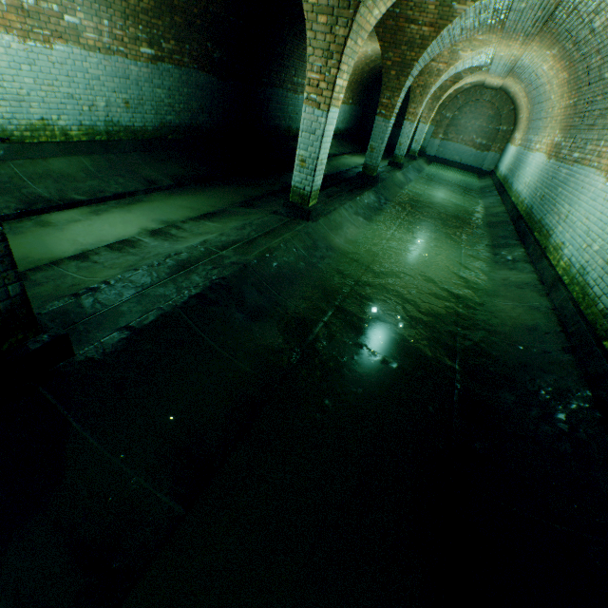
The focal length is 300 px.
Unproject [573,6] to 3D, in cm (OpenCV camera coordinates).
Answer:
(516, -571, 582)

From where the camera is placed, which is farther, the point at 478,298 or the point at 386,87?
the point at 386,87

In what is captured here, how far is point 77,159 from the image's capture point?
625 centimetres

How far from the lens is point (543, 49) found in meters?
8.59

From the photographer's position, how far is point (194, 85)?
327 inches

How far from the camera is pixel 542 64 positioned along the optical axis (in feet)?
31.3

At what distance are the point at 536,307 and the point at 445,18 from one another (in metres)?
6.71

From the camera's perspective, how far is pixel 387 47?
25.7 ft

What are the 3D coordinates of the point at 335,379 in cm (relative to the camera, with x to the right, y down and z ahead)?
(35, 83, 335)

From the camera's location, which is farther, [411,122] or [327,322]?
[411,122]

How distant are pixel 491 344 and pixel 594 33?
22.6 feet

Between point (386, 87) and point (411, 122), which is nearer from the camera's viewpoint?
point (386, 87)

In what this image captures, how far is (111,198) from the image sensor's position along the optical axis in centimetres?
596

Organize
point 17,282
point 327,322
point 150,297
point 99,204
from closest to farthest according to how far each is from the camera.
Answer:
point 17,282 < point 150,297 < point 327,322 < point 99,204

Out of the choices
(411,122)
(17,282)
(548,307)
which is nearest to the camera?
(17,282)

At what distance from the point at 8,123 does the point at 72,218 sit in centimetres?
211

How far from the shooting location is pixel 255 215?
6168 millimetres

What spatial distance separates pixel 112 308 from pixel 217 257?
4.86 feet

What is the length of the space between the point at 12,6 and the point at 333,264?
6.48 metres

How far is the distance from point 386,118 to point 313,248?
6.05m

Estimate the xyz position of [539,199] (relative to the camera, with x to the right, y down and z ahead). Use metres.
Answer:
(6.48, -2.89, 8.38)

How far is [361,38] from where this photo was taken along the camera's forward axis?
4.61 metres

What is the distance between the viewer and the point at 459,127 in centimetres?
2023
